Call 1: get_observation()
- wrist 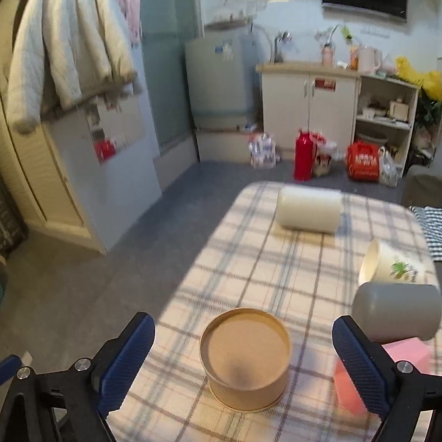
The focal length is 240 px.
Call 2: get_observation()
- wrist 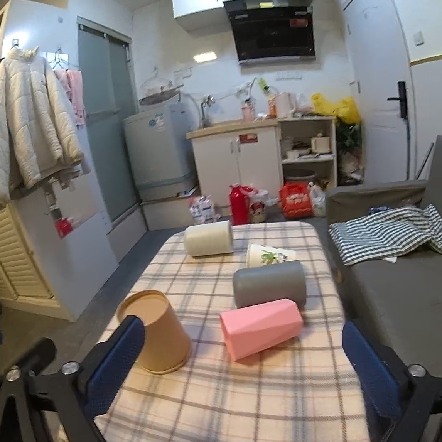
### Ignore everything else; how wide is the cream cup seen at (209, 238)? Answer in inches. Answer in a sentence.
The cream cup seen at (209, 238) is approximately 2.7 inches in width.

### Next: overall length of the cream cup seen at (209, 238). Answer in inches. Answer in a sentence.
Judging from the image, the cream cup seen at (209, 238) is about 4.3 inches long.

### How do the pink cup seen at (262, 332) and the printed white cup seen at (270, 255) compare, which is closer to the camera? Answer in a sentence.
Comparing how far the pink cup seen at (262, 332) and the printed white cup seen at (270, 255) are from the camera, the nearer is the pink cup.

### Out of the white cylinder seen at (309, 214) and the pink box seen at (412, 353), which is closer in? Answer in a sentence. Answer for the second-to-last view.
In the comparison between the white cylinder seen at (309, 214) and the pink box seen at (412, 353), the closer to the camera is the pink box.

